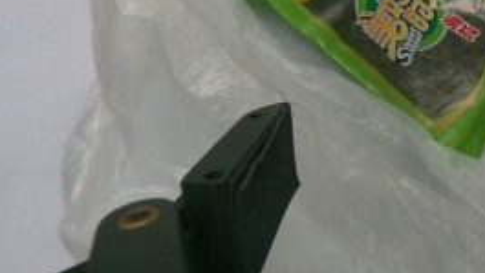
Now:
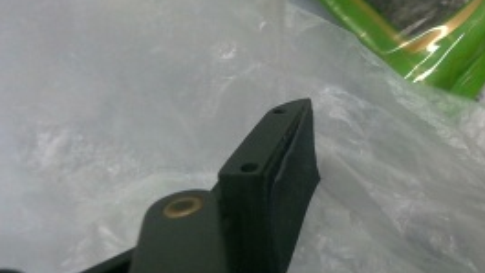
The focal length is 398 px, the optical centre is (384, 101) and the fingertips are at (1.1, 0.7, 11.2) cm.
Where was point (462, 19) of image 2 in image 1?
[469, 101]
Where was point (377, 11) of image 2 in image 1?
[410, 100]
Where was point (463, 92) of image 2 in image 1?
[471, 154]
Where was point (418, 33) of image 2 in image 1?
[439, 115]
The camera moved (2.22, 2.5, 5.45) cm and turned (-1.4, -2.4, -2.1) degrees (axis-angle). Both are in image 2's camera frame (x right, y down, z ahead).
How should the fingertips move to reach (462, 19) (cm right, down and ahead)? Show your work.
Same point in image 1: (469, 101)
Lens distortion: small
Corrected for the turn = (469, 101) rotated by (1.4, 2.4, 2.1) degrees = (487, 95)
Parallax in y = 95 - 19 = 76 px
Pixels from centre = 95 - 101 = -6 px
Depth = (focal length · move down - pixels from centre · move ahead) / parallax = (398 · 2.5 - (-6) · 5.45) / 76 = (995 - (-32.7)) / 76 = 1027.7 / 76 = 13.5 cm
Right of the camera = (x - centre x) · depth / focal length = (462 - 384) · 13.5 / 398 = 2.6 cm
Down from the camera = (y - centre y) · depth / focal length = (19 - 101) · 13.5 / 398 = -2.8 cm
Offset = (right, down, depth) - fingertips = (2.6, -2.8, 13.5) - (1.1, 0.7, 11.2) = (1.5, -3.5, 2.3) cm
Would closing now pinch that exact spot? no
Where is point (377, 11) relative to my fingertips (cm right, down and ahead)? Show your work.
Same point in image 1: (410, 100)
Lens distortion: small
Corrected for the turn = (410, 100) rotated by (1.4, 2.4, 2.1) degrees = (427, 92)
Parallax in y = 92 - 11 = 81 px
Pixels from centre = 92 - 101 = -9 px
Depth = (focal length · move down - pixels from centre · move ahead) / parallax = (398 · 2.5 - (-9) · 5.45) / 81 = (995 - (-49.05)) / 81 = 1044.05 / 81 = 12.9 cm
Right of the camera = (x - centre x) · depth / focal length = (377 - 384) · 12.9 / 398 = -0.2 cm
Down from the camera = (y - centre y) · depth / focal length = (11 - 101) · 12.9 / 398 = -2.9 cm
Offset = (right, down, depth) - fingertips = (-0.2, -2.9, 12.9) - (1.1, 0.7, 11.2) = (-1.3, -3.6, 1.7) cm
Would closing now pinch that exact spot? no
